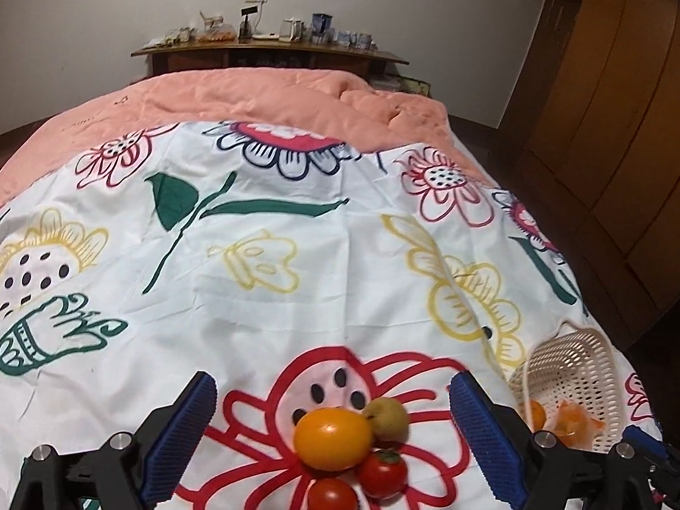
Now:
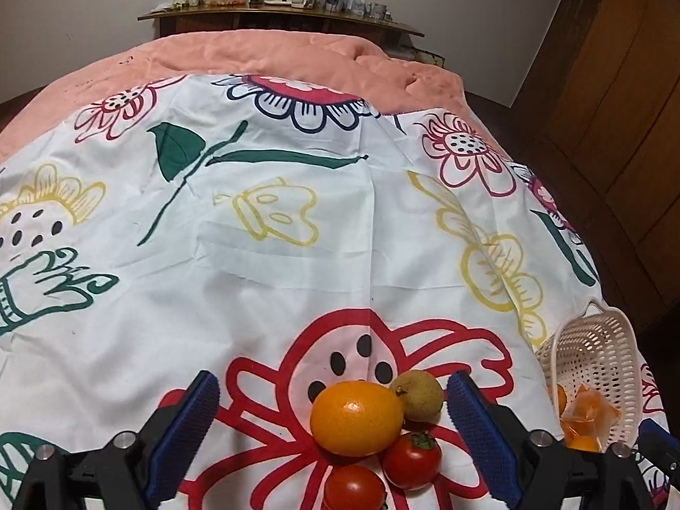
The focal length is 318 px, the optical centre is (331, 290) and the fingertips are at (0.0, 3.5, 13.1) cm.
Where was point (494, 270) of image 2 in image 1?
[464, 303]
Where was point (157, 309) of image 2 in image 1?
[163, 350]
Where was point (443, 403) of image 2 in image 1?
[409, 425]
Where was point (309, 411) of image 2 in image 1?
[292, 433]
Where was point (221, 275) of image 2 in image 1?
[215, 321]
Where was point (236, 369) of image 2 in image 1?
[230, 400]
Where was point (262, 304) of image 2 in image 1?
[251, 345]
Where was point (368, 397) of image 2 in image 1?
[342, 420]
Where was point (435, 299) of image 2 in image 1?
[403, 334]
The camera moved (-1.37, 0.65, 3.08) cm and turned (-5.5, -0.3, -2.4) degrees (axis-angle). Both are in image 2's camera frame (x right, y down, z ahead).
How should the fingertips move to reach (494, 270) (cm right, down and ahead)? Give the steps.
In image 1: (464, 303)
Lens distortion: too large to triangulate
Depth by eye ≈ 23.2 cm
Right of the camera ≈ 13.2 cm
Down from the camera ≈ -1.5 cm
From the fingertips = (right, down, depth) - fingertips = (13.2, -1.5, 23.2) - (0.0, 3.5, 13.1) = (13.2, -5.0, 10.1) cm
Between the fingers? no
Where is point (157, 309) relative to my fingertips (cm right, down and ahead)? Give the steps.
In image 1: (163, 350)
Lens distortion: too large to triangulate
Depth by eye ≈ 15.2 cm
Right of the camera ≈ -9.3 cm
Down from the camera ≈ 1.0 cm
From the fingertips = (right, down, depth) - fingertips = (-9.3, 1.0, 15.2) - (0.0, 3.5, 13.1) = (-9.3, -2.5, 2.1) cm
Between the fingers? no
